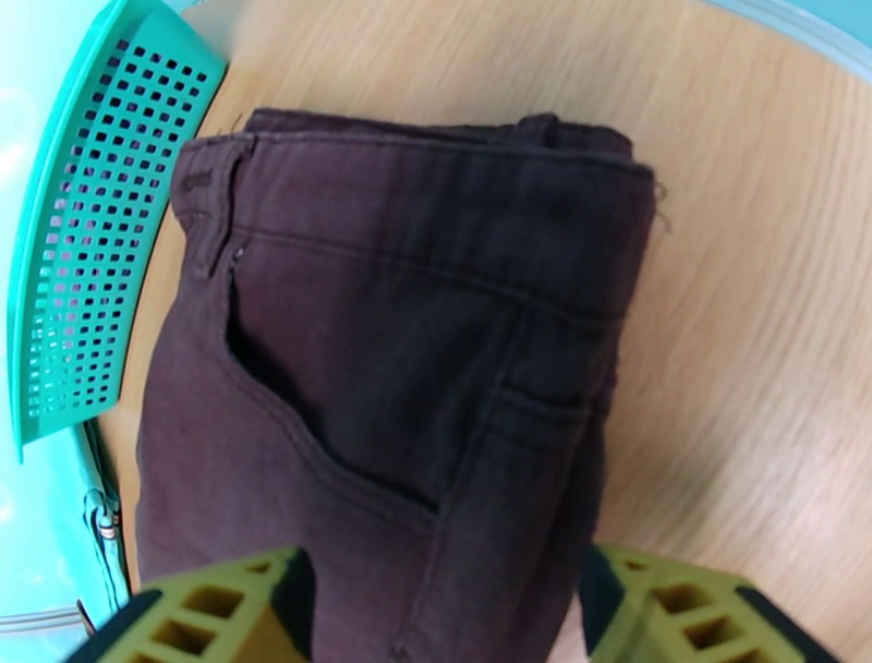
sideways alignment to the green basket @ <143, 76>:
Left: 175 millimetres
the brown cloth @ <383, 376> in-plane TCP correction:
Left: 19 millimetres, up: 23 millimetres
the waistband @ <531, 211> from fingertips, gripper axes:
Right: 15 millimetres, up: 67 millimetres, forward: 36 millimetres
the green basket depth from viewpoint:
175 millimetres
